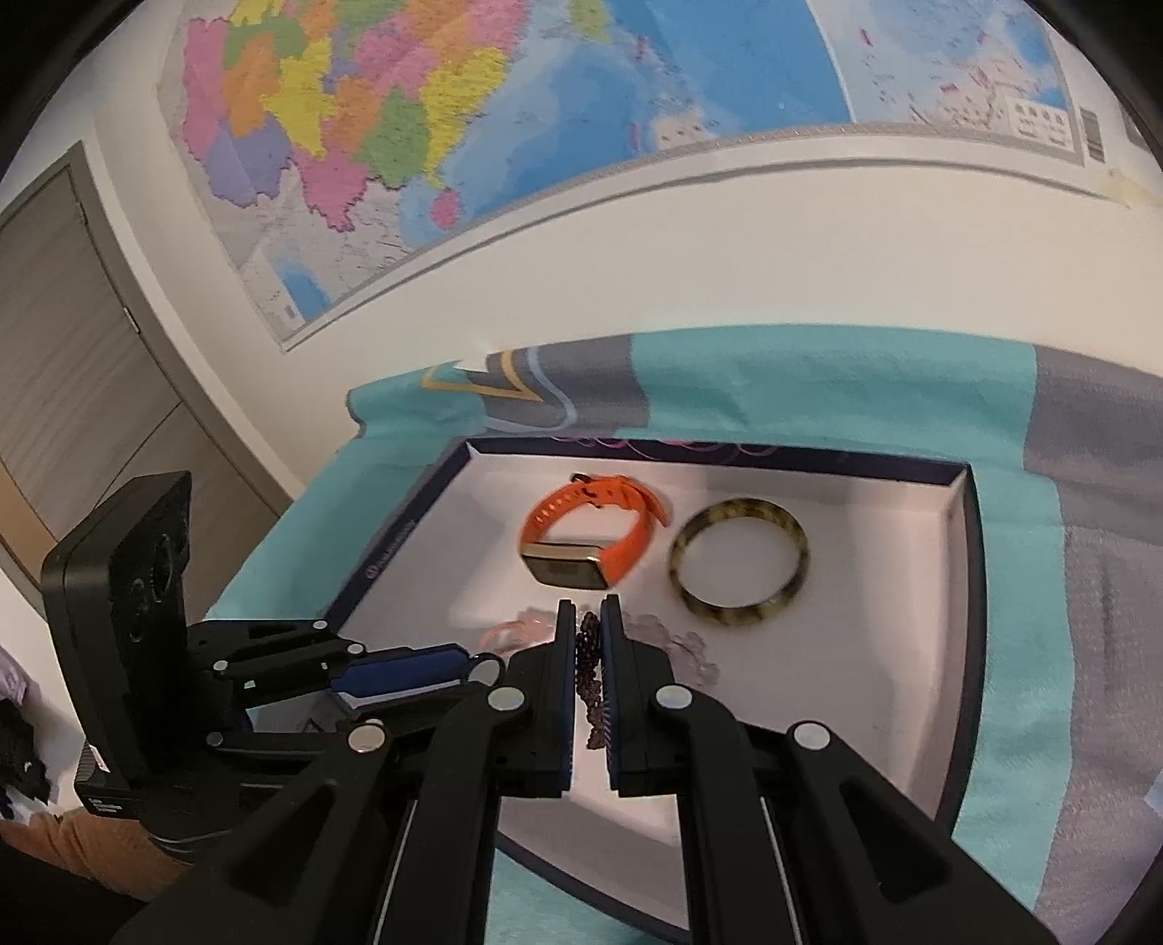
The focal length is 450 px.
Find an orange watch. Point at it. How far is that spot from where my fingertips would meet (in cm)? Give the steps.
Where the fingertips would meet: pixel (587, 625), depth ≈ 12.9 cm
Orange watch: pixel (554, 563), depth ≈ 19.8 cm
Forward = object depth − fingertip depth = 19.8 − 12.9 = 6.9 cm
Right of the fingertips ≈ -1.4 cm
Down from the fingertips ≈ -1.0 cm
Distance = √(forward² + right² + down²) = √(6.9² + (-1.4)² + (-1.0)²) = 7.1 cm
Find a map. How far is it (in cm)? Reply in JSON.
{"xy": [336, 158], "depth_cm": 25.8}
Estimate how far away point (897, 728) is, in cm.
11.0
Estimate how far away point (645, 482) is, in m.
0.23
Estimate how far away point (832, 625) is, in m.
0.15
